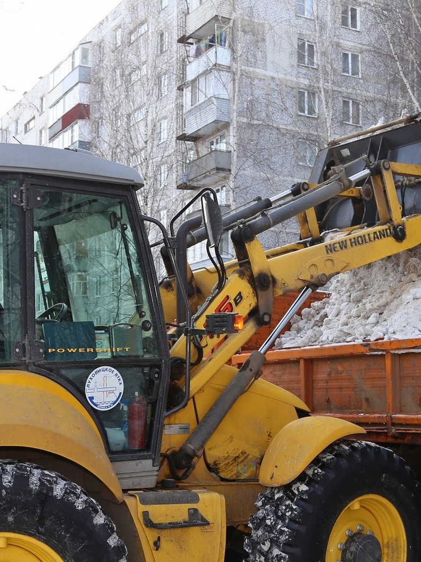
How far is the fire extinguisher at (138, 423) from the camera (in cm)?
439.5
